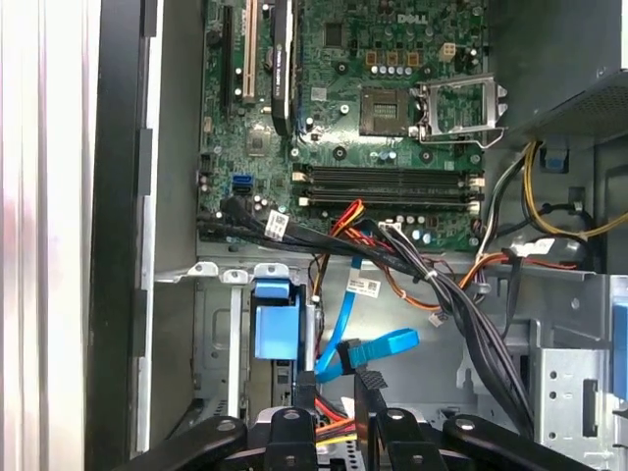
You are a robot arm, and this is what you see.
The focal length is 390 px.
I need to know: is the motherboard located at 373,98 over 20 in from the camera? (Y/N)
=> N.
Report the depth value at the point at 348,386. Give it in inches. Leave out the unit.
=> 13.8
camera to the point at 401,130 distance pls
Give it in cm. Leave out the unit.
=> 33.7
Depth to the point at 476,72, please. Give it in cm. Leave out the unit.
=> 33.8
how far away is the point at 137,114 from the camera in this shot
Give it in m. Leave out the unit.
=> 0.179
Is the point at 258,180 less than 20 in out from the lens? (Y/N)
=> Y.
